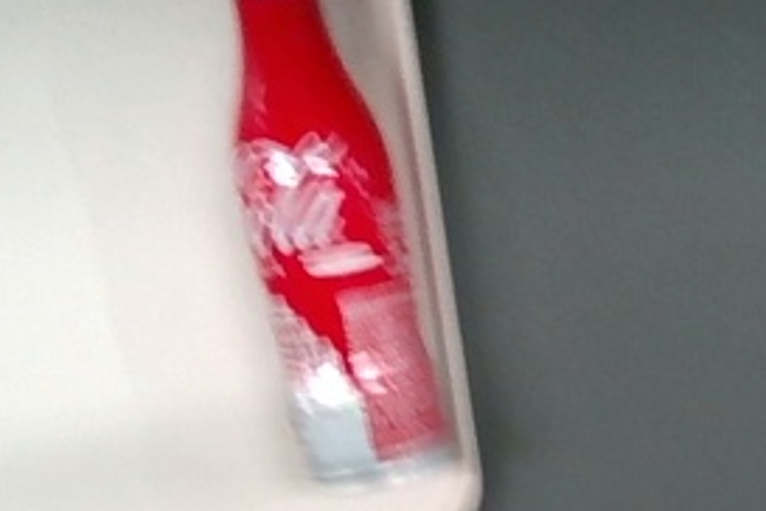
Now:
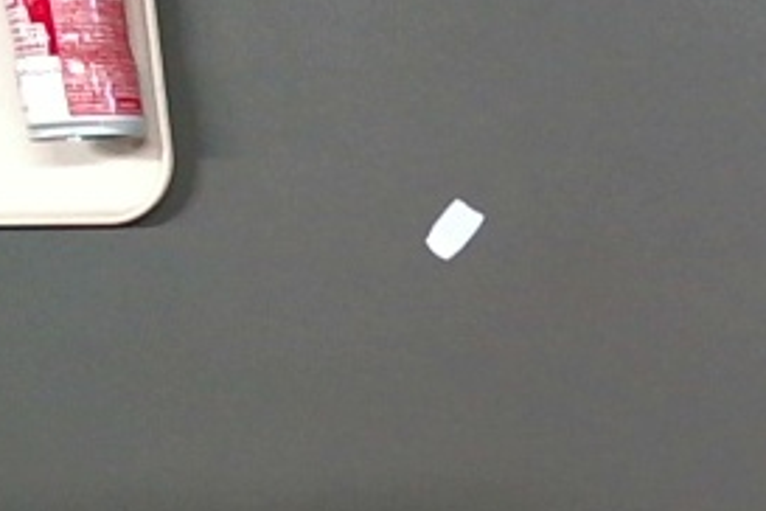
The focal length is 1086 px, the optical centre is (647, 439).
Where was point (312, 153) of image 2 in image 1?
[651, 436]
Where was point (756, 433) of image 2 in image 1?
out of view
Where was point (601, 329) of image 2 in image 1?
out of view
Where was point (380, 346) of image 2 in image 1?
out of view
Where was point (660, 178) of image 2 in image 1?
out of view
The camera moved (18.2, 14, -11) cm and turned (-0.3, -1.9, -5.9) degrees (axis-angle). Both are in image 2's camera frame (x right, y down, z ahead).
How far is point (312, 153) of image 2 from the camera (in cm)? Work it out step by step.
Same point in image 1: (651, 436)
Lens distortion: small
Corrected for the turn = (651, 436) rotated by (0.3, 1.9, 5.9) degrees = (688, 433)
Disparity in x = 688 - 312 = 376 px
Pixels from centre = 688 - 647 = 41 px
Depth = (focal length * move right - pixels from centre * move ahead) / disparity = (1086 * 18.2 - 41 * (-11)) / 376 = (19765.2 - (-451)) / 376 = 20216.2 / 376 = 53.8 cm
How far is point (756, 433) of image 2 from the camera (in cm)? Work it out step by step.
Same point in image 1: out of view, so can't triangulate
Estimated depth ≈ 56.2 cm
